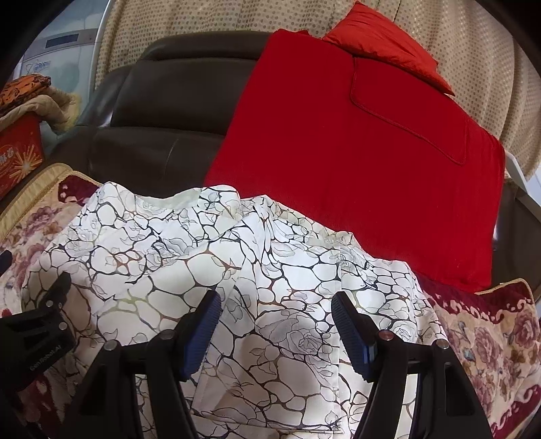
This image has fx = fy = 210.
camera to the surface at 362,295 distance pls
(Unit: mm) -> Approx. 232 mm
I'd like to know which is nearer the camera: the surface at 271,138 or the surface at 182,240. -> The surface at 182,240
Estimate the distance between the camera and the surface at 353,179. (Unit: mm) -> Approx. 407 mm
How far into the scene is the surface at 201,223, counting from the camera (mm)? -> Approx. 260 mm
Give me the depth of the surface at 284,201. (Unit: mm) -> Approx. 410 mm
